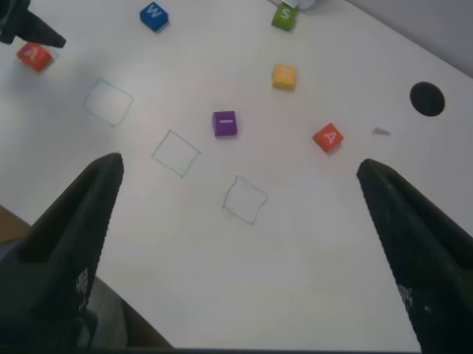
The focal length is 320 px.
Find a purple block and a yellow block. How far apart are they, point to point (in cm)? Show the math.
Purple block: pixel (225, 123), depth ≈ 43.1 cm
Yellow block: pixel (284, 73), depth ≈ 45.9 cm
Offset in the image plane ≈ 11.6 cm
Depth offset = 45.9 - 43.1 = 2.8 cm
Straight-line distance = sqrt(offset in the image plane^2 + depth offset^2) = sqrt(11.6^2 + 2.8^2) = 11.9 cm
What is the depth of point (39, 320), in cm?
6.6
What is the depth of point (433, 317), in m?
0.084
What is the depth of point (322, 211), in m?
0.437
